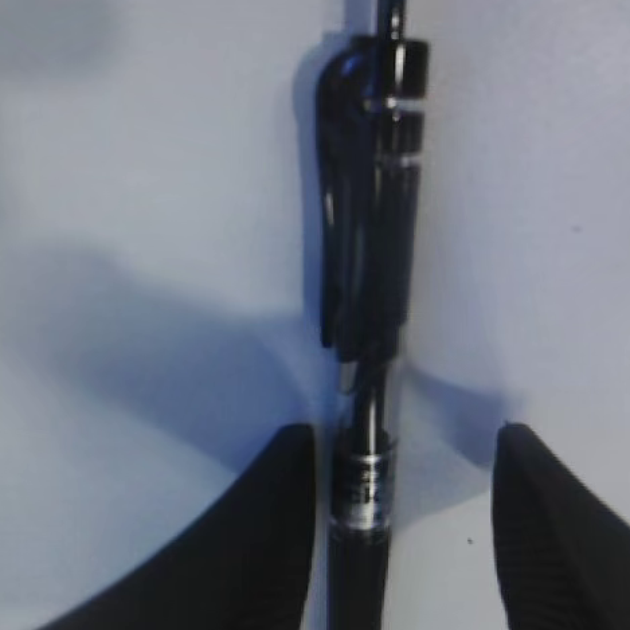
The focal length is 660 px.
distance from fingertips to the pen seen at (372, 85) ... 68 mm
